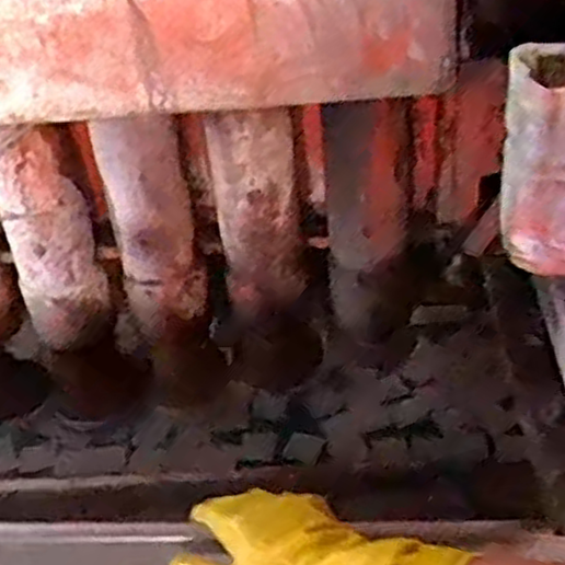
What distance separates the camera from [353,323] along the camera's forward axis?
0.997 m

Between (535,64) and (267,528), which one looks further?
(267,528)

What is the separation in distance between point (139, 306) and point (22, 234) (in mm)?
153

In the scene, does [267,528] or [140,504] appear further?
[140,504]

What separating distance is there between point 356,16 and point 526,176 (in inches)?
12.41

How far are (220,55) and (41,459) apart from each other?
0.580m

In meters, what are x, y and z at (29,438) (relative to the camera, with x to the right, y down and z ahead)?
(-0.322, 0.199, 1.059)

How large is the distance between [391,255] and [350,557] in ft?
1.379

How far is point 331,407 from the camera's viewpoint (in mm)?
1046

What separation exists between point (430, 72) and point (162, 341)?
19.53 inches

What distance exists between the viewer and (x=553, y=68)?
0.523 m

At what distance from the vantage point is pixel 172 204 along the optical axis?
3.033 feet

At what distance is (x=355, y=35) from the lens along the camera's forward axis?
2.474 ft

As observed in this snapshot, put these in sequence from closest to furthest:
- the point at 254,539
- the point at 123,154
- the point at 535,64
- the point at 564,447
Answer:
the point at 535,64
the point at 254,539
the point at 564,447
the point at 123,154

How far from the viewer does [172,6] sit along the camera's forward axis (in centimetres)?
74.9

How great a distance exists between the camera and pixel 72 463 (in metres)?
1.054

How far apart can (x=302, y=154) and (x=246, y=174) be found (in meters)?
0.065

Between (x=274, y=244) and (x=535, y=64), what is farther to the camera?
(x=274, y=244)

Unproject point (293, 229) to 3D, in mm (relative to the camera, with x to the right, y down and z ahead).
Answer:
(13, -58, 906)

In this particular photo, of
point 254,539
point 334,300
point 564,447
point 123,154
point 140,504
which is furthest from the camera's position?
point 334,300

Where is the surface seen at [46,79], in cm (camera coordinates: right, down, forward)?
(-22.3, -19.2, 79.4)

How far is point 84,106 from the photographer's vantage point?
812mm

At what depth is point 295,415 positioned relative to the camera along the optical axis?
1051 millimetres
